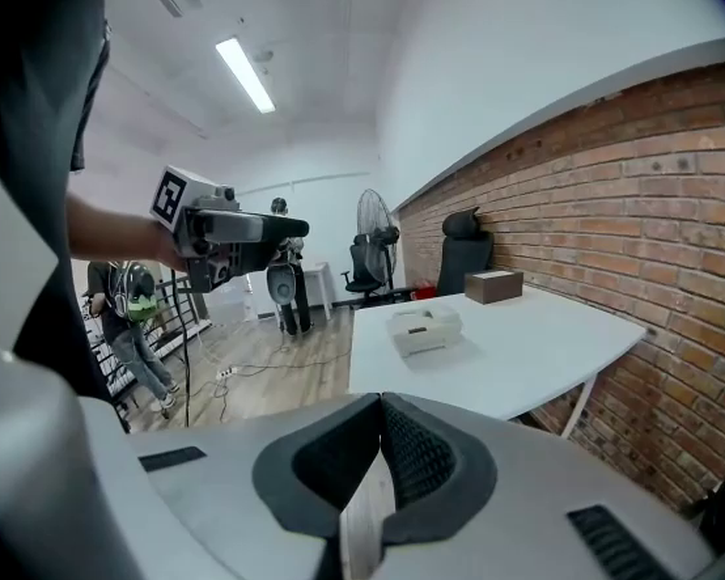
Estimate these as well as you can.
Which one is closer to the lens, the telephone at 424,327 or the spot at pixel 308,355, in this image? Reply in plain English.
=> In the comparison between the telephone at 424,327 and the spot at pixel 308,355, the closer to the camera is the telephone at 424,327.
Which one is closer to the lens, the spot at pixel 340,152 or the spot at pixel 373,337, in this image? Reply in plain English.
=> In the comparison between the spot at pixel 340,152 and the spot at pixel 373,337, the closer to the camera is the spot at pixel 373,337.
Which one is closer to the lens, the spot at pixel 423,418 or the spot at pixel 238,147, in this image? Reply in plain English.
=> In the comparison between the spot at pixel 423,418 and the spot at pixel 238,147, the closer to the camera is the spot at pixel 423,418.
